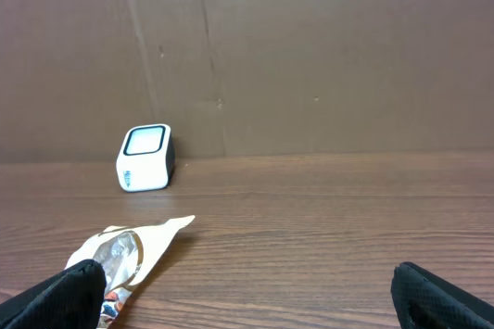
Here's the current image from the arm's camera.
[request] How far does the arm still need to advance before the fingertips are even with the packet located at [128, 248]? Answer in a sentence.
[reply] Along the gripper's pointing direction, the packet lies ahead of the fingertips by 0.195 metres.
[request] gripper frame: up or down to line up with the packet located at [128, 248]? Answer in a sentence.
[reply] In the gripper's own frame, pointing straight at the packet located at [128, 248] requires the gripper to move down.
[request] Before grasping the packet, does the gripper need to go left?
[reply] Yes.
